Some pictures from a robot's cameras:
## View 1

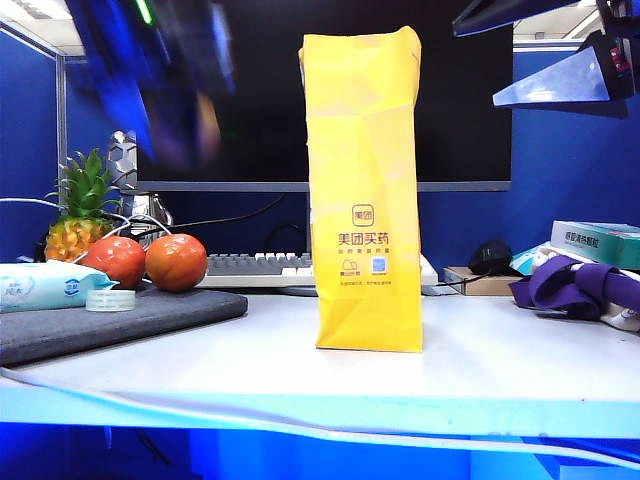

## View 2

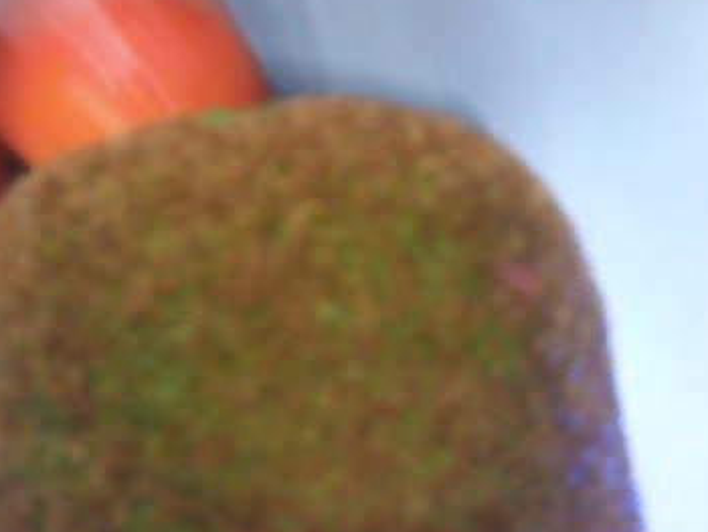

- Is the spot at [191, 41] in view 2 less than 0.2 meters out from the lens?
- no
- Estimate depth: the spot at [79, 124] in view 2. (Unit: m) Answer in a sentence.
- The spot at [79, 124] in view 2 sits about 0.264 meters away.
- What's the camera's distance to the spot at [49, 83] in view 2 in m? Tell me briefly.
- 0.262 meters, roughly.
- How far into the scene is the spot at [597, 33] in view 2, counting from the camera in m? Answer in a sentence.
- The depth is 0.330 meters.
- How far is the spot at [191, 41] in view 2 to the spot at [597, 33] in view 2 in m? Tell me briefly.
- About 0.152 meters apart.
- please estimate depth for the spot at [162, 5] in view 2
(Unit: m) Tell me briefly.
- Approximately 0.264 meters.
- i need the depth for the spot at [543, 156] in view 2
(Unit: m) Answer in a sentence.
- The spot at [543, 156] in view 2 sits about 0.323 meters away.
